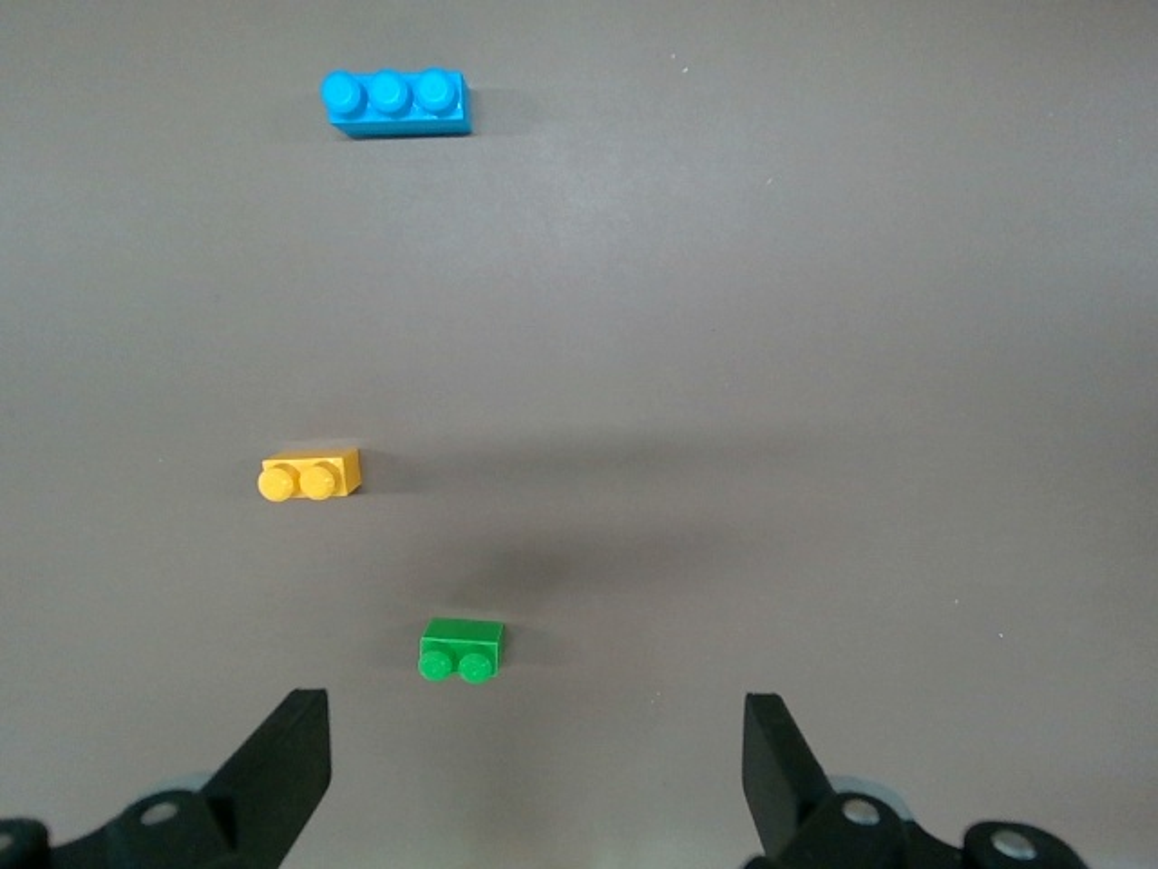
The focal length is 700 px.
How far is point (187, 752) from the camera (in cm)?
62.2
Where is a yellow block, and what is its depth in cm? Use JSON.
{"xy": [292, 475], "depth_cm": 52.5}
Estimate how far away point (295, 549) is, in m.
0.586
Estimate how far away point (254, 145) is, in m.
0.523
